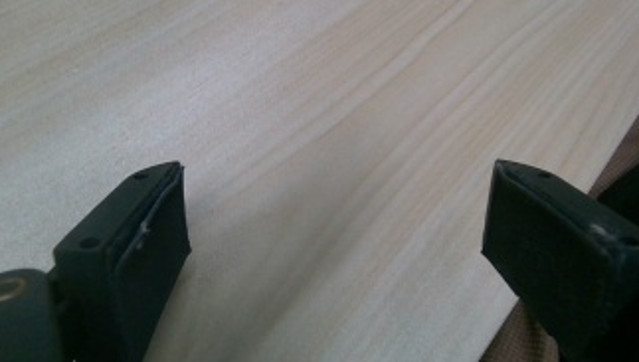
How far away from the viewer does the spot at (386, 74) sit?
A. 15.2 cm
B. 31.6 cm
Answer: A.
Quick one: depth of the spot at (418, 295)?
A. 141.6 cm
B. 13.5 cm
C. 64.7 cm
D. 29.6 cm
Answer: B.
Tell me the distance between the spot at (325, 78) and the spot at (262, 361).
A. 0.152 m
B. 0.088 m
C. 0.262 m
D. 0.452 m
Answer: B.
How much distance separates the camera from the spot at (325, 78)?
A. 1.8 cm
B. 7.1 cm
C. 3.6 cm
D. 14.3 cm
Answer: D.
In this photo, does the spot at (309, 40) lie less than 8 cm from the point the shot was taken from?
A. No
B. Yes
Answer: A.
